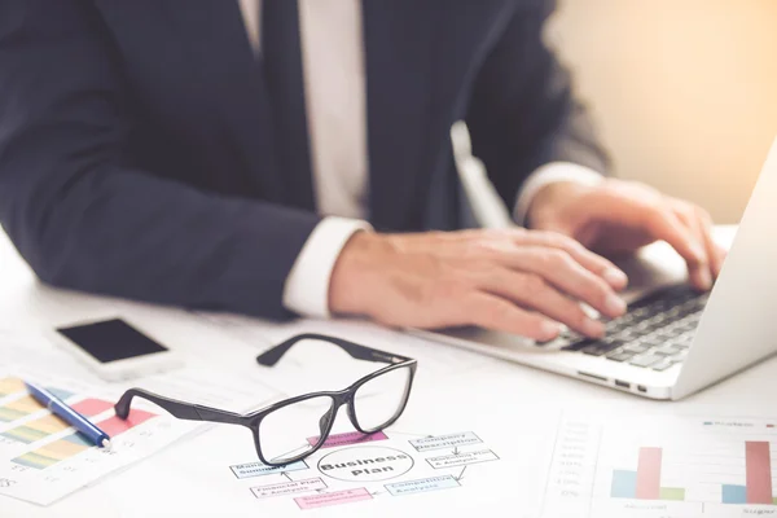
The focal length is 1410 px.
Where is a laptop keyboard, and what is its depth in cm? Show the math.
Position in the image: (649, 330)
Edge pixels: (565, 350), (706, 303)
Apparent span = √((706 - 565)² + (350 - 303)²) = 149 px
Real span ≈ 10.3 cm
Depth = focal length × real span / apparent span = 1410 × 10.3 / 149 = 97.5 cm
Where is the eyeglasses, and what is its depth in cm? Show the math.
Position in the image: (307, 411)
Edge pixels: (118, 416), (411, 387)
Apparent span = √((411 - 118)² + (416 - 387)²) = 294 px
Real span ≈ 17.8 cm
Depth = focal length × real span / apparent span = 1410 × 17.8 / 294 = 85.4 cm
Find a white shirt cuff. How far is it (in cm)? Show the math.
Position in the image: (317, 266)
Edge pixels: (295, 312), (342, 218)
Apparent span = √((342 - 295)² + (312 - 218)²) = 105 px
Real span ≈ 7.7 cm
Depth = focal length × real span / apparent span = 1410 × 7.7 / 105 = 103.4 cm
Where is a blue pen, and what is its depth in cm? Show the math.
Position in the image: (69, 416)
Edge pixels: (25, 382), (109, 446)
Apparent span = √((109 - 25)² + (446 - 382)²) = 106 px
Real span ≈ 6.3 cm
Depth = focal length × real span / apparent span = 1410 × 6.3 / 106 = 83.8 cm
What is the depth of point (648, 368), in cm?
90.1
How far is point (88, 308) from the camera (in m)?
1.089
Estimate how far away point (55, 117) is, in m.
1.118
